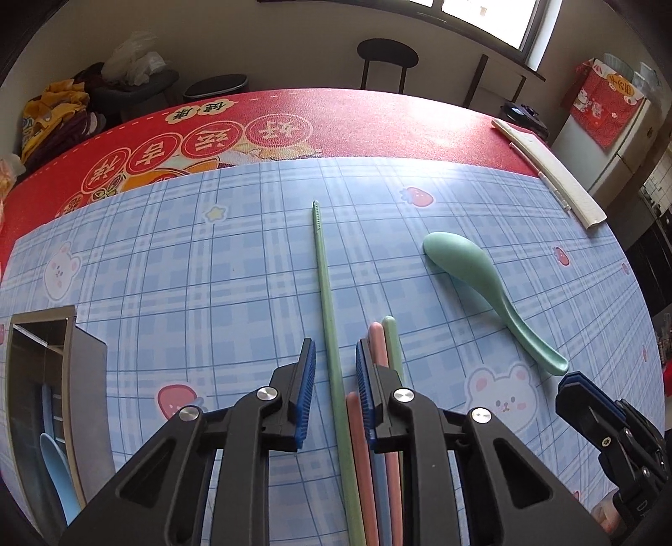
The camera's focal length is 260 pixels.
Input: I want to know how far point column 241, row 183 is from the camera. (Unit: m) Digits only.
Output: 0.188
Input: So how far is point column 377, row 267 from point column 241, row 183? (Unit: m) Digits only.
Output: 0.126
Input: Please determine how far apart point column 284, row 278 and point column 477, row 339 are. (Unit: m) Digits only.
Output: 0.127
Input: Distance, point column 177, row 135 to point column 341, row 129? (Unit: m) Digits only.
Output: 0.190
